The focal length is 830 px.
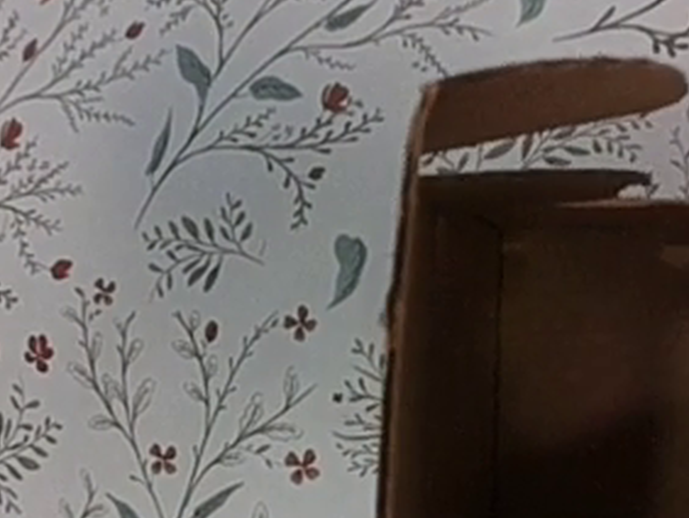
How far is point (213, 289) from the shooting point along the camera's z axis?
1.084 ft

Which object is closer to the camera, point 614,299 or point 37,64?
point 614,299

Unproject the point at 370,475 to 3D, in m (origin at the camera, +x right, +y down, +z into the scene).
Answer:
(0.009, 0.080, 0.302)

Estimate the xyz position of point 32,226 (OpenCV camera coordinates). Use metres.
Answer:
(-0.143, -0.016, 0.365)

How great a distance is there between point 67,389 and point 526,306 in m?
0.202

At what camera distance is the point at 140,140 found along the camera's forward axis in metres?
0.349

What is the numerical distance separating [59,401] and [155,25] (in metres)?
0.170

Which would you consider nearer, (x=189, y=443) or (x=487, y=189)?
(x=487, y=189)

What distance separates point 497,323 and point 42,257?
20.6 cm

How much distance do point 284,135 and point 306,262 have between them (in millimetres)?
51

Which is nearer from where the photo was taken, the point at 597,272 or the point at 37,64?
the point at 597,272

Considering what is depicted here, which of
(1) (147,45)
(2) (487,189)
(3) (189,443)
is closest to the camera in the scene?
(2) (487,189)

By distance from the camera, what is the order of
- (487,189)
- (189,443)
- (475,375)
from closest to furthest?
(487,189)
(475,375)
(189,443)

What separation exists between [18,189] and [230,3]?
0.432 ft

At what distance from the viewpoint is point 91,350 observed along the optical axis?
34.8 cm

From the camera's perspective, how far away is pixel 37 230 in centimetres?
36.4

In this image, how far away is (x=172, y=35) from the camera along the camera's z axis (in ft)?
1.143

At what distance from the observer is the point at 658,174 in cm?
27.7

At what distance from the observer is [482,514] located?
0.868 feet

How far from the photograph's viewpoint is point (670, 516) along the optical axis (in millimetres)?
256

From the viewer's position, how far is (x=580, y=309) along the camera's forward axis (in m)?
0.275

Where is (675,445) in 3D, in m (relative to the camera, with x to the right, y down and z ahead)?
(0.110, 0.062, 0.259)

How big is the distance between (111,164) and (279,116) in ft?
0.266
